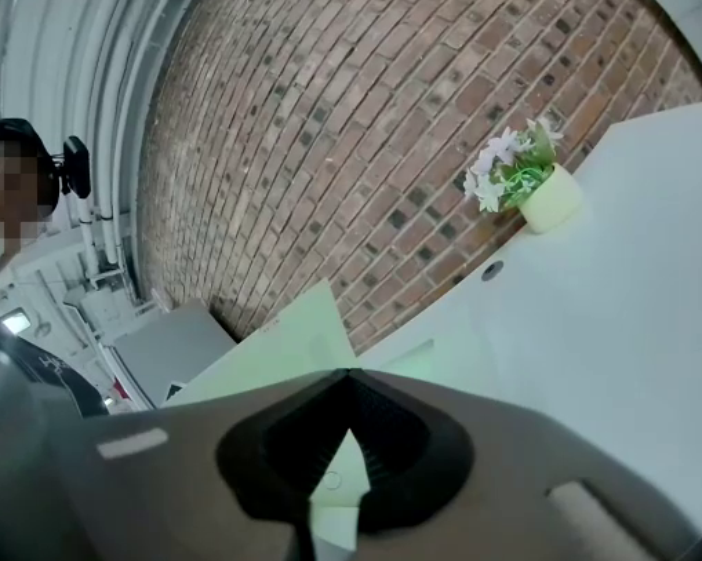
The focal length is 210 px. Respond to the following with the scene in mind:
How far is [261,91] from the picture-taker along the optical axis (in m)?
0.490

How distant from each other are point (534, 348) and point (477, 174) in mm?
315

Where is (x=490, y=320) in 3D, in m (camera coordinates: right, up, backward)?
(0.226, -0.067, -0.304)

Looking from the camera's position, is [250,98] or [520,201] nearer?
[520,201]

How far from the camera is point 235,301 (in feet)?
3.135

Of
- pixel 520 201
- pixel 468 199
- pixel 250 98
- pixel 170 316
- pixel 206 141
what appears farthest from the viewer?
pixel 170 316

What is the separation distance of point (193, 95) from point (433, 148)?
1.016m

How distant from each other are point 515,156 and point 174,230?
148.0 cm

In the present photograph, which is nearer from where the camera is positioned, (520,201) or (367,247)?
(520,201)

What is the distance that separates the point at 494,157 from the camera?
0.310m

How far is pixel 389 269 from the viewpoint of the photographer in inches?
23.29

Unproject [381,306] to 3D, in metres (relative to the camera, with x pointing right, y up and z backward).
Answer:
(0.095, -0.083, -0.654)

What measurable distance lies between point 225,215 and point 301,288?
44.5cm

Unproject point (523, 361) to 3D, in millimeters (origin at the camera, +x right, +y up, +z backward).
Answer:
(199, -97, -197)

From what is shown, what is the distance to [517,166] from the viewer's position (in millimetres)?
277

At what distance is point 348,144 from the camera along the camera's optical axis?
48.6 cm

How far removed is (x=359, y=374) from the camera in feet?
0.342

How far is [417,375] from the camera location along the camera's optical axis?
1.195ft

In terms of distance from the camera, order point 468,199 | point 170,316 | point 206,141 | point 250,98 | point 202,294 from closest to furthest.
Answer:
point 468,199 < point 250,98 < point 206,141 < point 170,316 < point 202,294

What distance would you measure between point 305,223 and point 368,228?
0.682ft

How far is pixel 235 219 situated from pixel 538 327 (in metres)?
0.924

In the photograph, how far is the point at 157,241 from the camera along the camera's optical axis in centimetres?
111.7
